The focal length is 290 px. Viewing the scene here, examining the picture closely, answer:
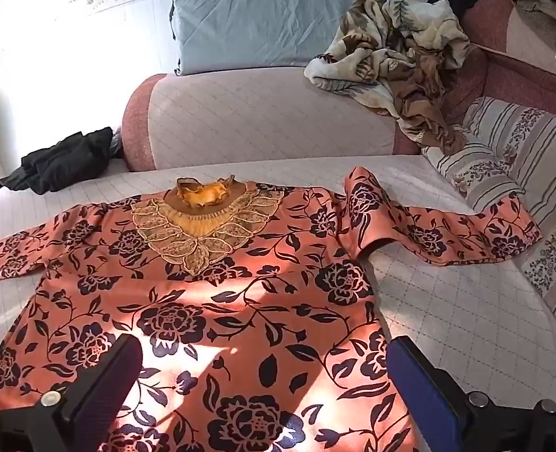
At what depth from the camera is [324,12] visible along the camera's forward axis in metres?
0.708

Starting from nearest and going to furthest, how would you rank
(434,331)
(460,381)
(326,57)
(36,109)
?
(460,381) < (434,331) < (326,57) < (36,109)

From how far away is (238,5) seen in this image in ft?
2.195

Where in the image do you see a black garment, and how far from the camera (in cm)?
(66, 161), 58.1 cm

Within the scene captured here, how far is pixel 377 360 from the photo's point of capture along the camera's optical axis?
9.35 inches

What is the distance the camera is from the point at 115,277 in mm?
314

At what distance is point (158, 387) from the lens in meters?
0.214

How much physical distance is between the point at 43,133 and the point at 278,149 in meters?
0.983

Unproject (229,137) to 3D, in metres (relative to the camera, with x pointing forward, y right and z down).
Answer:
(0.706, -0.120, -0.224)

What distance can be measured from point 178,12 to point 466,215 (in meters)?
0.888

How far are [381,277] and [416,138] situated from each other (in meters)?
0.526

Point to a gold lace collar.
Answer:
[204, 218]

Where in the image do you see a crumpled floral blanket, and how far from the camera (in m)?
(400,51), 0.689 m

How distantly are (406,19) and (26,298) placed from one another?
109.4cm

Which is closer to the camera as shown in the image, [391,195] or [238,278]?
[238,278]

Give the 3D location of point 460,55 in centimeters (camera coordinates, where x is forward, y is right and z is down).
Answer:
(60.9, 52.4, -49.3)

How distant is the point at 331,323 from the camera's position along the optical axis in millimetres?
270

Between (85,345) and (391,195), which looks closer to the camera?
(85,345)

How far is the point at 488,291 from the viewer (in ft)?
0.996

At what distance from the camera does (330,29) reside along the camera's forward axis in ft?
2.389
